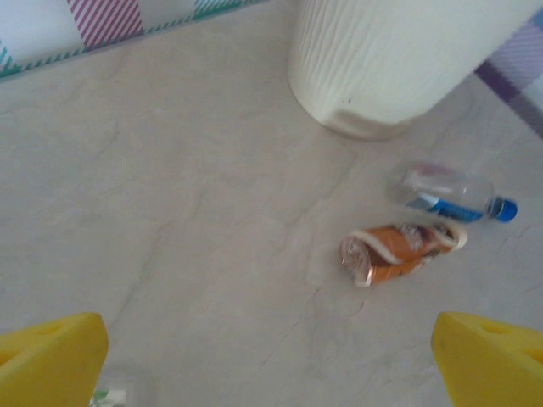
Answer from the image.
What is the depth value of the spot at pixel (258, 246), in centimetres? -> about 38.4 cm
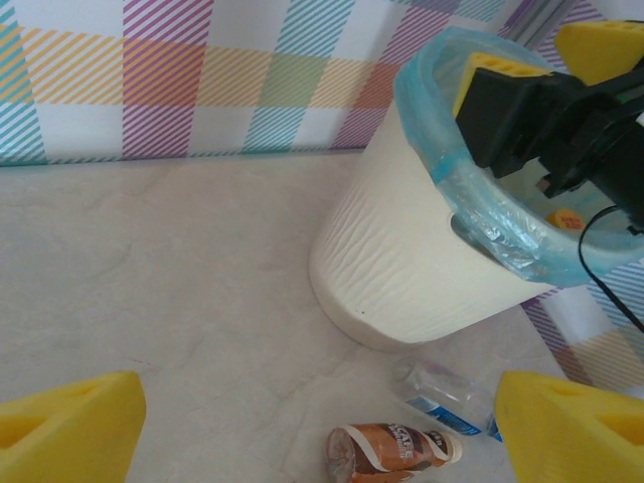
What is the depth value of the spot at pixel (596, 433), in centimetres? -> about 6.2 cm
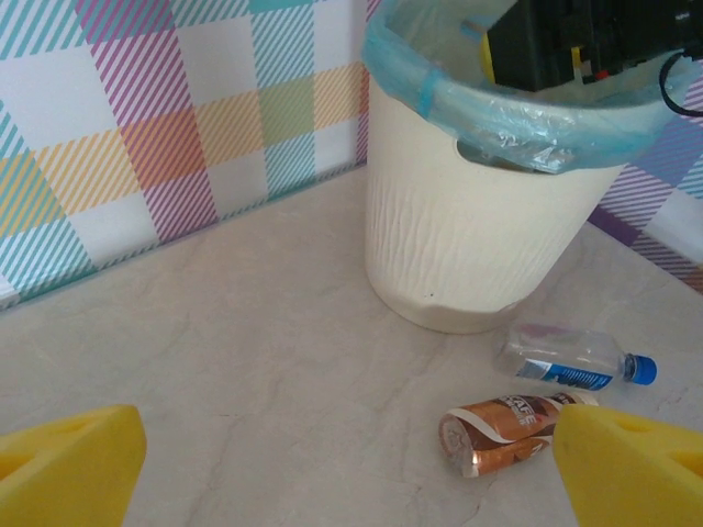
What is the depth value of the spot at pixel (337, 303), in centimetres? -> about 53.5 cm
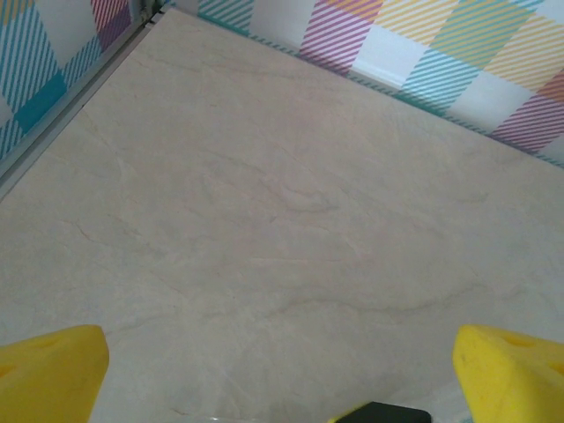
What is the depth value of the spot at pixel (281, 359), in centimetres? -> about 32.3 cm
